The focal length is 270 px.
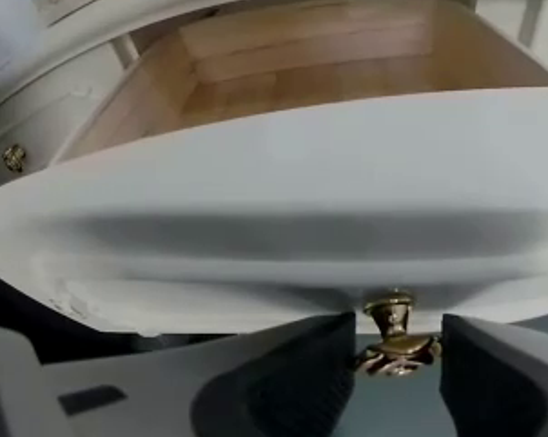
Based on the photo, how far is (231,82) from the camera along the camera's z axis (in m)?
0.322

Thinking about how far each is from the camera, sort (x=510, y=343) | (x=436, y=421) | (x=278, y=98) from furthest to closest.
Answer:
1. (x=436, y=421)
2. (x=278, y=98)
3. (x=510, y=343)

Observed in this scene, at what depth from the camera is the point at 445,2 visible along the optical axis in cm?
18.6

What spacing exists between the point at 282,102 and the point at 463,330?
0.261 metres

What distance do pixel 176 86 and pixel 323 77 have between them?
16.3cm

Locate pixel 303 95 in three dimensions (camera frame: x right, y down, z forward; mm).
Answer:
(24, -125, 268)

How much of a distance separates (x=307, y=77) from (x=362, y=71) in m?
0.061

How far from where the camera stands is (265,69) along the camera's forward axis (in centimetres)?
31.1

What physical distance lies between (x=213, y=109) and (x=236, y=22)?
10.3 centimetres

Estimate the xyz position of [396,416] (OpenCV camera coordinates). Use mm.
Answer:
(231, 465, 526)

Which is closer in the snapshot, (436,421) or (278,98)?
(278,98)

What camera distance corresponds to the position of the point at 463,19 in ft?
0.455

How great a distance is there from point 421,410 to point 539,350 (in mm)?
668

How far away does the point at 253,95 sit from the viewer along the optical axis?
295mm

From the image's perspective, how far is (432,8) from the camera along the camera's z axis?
20.9cm

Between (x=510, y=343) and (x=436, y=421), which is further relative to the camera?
(x=436, y=421)

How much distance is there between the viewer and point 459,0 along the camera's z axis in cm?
17.6

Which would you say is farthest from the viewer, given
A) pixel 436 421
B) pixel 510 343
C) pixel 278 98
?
pixel 436 421

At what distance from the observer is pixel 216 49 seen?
1.013ft

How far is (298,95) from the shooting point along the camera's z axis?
10.64 inches

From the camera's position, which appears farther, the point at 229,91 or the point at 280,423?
the point at 229,91

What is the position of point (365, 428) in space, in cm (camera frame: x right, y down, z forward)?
(16.0, 48.7, 53.9)

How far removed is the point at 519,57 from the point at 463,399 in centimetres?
17.3
